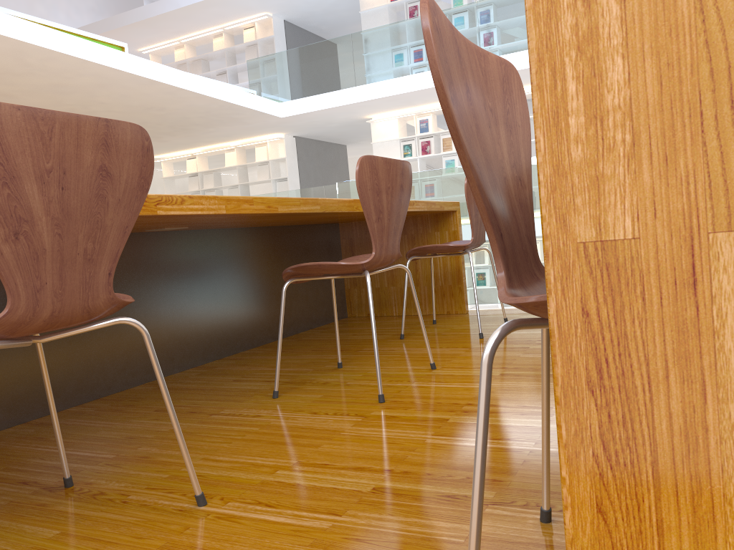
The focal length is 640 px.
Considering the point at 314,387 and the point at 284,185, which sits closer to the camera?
the point at 314,387

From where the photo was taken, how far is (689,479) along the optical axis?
0.84 ft

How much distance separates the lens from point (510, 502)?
106cm

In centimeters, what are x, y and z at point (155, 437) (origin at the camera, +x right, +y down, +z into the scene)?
(-54, 42, 163)

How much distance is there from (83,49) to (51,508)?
259 inches

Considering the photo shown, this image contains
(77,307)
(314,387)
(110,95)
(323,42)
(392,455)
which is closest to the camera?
(77,307)

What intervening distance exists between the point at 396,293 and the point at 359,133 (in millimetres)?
8400

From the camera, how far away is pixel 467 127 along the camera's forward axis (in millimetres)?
654

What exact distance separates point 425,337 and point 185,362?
1017 millimetres

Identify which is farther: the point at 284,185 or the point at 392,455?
the point at 284,185

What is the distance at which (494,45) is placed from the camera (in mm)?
8049

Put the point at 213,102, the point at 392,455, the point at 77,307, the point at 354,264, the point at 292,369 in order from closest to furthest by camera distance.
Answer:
1. the point at 77,307
2. the point at 392,455
3. the point at 354,264
4. the point at 292,369
5. the point at 213,102

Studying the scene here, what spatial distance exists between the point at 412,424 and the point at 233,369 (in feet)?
3.61

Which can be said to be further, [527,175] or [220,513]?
[220,513]

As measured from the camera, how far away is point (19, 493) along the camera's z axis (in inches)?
52.0

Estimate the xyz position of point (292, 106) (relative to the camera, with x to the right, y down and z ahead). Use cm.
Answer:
(-109, -248, 933)

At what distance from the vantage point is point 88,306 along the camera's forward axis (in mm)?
1021

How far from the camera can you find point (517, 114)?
881 mm

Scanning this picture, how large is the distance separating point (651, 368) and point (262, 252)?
2.84 m

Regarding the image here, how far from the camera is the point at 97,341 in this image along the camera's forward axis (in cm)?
216

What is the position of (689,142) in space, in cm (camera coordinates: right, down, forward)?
(12, -5, 25)

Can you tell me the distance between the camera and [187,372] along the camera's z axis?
2.48 metres

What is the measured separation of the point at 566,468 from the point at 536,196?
10.5ft
